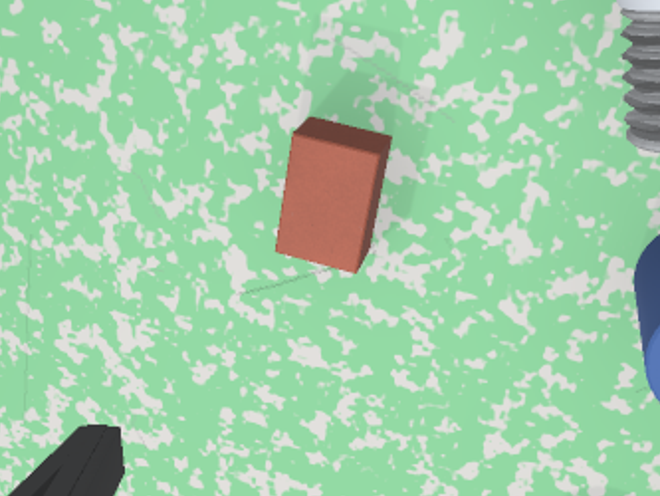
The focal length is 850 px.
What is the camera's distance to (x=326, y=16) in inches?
7.67

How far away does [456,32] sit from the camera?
0.619 ft

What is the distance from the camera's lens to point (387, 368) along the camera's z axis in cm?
22.9

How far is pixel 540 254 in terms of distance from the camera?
204 mm

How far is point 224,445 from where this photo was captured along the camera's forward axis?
0.834 feet

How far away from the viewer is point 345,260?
7.93 inches

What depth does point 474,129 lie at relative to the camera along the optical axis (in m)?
0.196

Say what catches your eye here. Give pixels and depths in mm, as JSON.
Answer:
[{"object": "block", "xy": [331, 193], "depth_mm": 195}]
